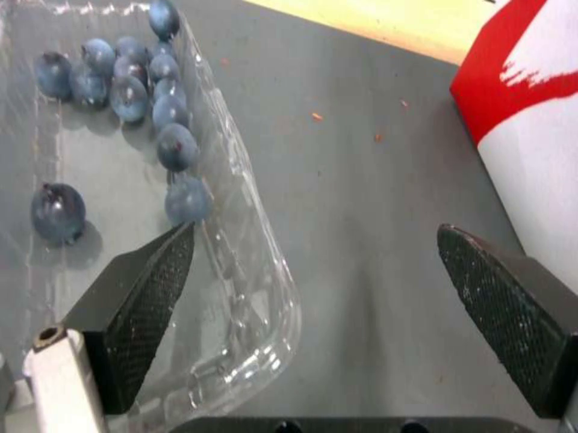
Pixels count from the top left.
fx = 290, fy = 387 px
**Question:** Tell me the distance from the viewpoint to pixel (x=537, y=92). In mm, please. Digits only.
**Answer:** 182

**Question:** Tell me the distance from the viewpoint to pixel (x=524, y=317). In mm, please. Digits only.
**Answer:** 77

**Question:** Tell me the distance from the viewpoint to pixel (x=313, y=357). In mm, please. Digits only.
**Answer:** 131

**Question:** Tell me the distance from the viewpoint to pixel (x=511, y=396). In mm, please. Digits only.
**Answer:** 141

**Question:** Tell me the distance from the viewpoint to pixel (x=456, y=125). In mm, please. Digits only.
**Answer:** 261

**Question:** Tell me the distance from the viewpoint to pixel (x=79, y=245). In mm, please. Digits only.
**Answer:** 132

